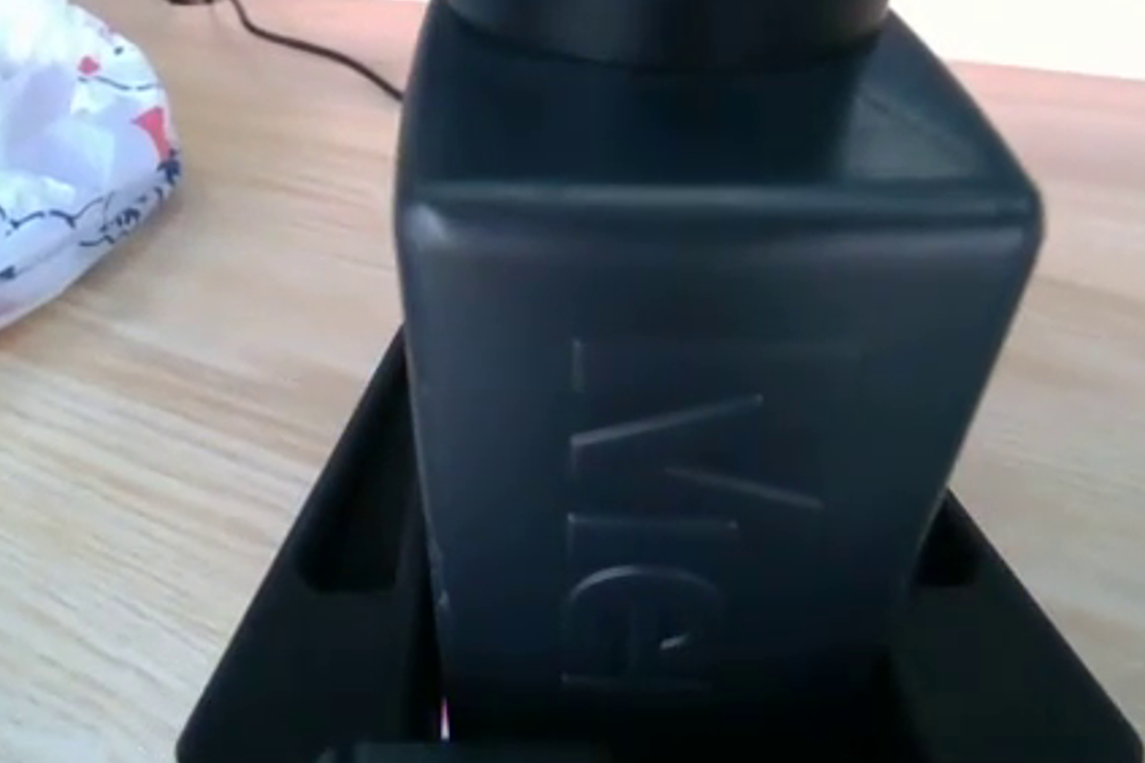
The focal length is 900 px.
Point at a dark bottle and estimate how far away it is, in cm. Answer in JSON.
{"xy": [718, 204], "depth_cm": 5.0}
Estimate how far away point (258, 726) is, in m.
0.067
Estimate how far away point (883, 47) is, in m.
0.063
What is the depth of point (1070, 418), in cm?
25.6
